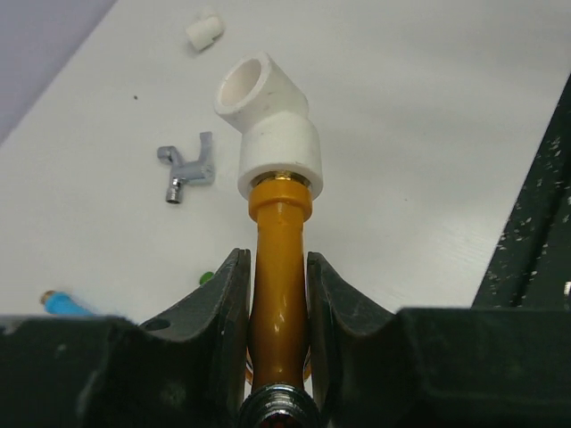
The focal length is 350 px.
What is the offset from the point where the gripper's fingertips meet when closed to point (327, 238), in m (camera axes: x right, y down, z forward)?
(0.049, 0.007, 0.240)

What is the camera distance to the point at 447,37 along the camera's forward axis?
1.467 ft

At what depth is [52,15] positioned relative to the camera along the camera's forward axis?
540mm

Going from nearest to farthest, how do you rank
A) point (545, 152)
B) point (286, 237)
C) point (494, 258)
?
point (286, 237) < point (494, 258) < point (545, 152)

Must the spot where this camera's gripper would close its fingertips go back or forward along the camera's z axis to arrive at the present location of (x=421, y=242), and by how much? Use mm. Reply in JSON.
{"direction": "forward", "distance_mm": 219}

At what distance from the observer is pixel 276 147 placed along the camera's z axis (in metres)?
0.14

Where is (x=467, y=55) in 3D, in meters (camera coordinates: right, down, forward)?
(0.226, -0.200, 0.432)

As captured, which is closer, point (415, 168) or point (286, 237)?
point (286, 237)

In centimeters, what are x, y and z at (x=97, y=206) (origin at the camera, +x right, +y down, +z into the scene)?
(-25.4, -1.3, 46.9)

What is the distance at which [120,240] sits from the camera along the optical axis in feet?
1.45

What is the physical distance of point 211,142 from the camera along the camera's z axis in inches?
17.45

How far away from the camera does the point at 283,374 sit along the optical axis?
0.11 metres

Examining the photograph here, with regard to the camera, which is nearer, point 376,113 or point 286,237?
point 286,237

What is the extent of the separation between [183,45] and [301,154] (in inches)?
19.41

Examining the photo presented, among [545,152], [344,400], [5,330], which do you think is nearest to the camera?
[5,330]

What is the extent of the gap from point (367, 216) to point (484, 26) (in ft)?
0.97

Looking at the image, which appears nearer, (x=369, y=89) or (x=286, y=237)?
(x=286, y=237)

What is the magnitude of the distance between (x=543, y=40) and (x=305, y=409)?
51.9 centimetres

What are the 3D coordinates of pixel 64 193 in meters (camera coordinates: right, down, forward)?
(-0.312, -0.032, 0.488)

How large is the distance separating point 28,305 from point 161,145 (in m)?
0.26

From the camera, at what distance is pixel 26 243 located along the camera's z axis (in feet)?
1.55

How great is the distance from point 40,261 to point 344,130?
431 mm

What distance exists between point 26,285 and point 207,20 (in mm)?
439

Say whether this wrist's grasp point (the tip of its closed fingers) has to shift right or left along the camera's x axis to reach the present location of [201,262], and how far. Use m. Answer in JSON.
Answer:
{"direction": "left", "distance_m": 0.096}

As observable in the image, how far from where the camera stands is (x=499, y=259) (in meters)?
0.35

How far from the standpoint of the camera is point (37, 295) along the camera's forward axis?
44.1 centimetres

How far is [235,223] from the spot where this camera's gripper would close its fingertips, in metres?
0.28
